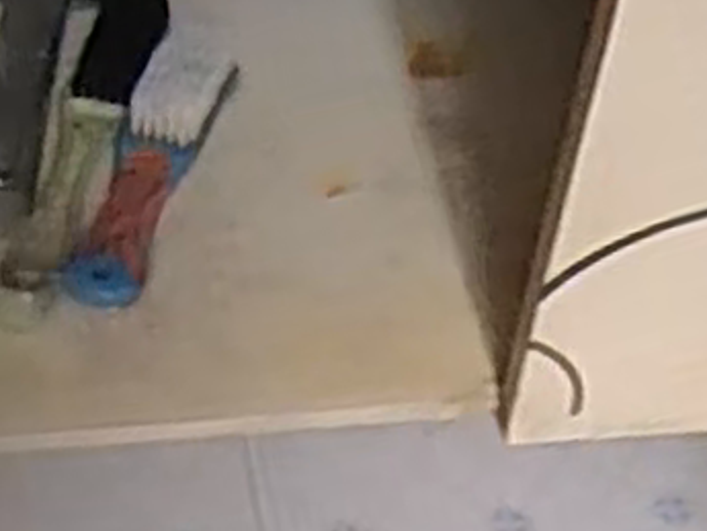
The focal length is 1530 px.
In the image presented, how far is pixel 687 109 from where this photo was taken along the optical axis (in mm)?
473

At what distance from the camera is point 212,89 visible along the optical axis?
2.091 feet

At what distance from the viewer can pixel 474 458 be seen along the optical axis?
0.98m

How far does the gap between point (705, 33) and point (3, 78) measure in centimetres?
32.5

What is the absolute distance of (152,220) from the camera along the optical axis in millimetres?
598

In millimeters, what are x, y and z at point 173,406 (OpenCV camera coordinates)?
(-65, 51, 548)

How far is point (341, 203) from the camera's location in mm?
640

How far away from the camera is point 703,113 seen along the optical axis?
47.5cm

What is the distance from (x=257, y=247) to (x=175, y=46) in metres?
0.10

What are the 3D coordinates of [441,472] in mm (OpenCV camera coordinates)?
(53, 128, 972)

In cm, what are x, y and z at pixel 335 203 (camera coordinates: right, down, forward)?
(-0.8, -2.6, 63.9)

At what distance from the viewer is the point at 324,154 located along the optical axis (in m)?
0.66

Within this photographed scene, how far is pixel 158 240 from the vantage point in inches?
23.42

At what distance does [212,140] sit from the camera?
634 mm

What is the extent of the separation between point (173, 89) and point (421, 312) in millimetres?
140
